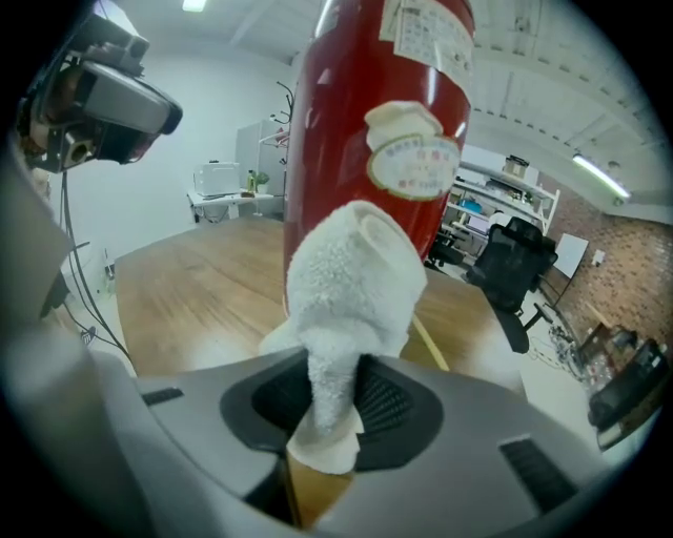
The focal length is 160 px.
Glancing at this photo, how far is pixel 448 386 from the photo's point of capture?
1.83 inches

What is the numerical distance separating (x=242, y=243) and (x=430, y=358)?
1.684 ft

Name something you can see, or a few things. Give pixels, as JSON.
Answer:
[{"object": "pale label", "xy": [413, 160]}]

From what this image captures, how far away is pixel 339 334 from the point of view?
79 millimetres

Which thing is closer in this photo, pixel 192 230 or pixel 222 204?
pixel 192 230

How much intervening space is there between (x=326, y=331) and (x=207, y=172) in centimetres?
141.0

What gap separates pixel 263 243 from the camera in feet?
1.452

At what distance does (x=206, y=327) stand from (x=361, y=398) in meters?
0.227

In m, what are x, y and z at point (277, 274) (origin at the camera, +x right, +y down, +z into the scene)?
(-0.122, 0.016, 0.322)

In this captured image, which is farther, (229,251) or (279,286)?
(229,251)

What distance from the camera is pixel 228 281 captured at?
0.911 feet

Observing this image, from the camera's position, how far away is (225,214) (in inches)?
47.03

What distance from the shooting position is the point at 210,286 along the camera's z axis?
256 millimetres

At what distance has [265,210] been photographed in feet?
5.609

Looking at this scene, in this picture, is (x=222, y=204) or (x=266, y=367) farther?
(x=222, y=204)

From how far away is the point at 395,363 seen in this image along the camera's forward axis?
73 millimetres

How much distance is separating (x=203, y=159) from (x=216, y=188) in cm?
99.3

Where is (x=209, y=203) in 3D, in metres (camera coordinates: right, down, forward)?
(-0.842, -0.430, 0.863)
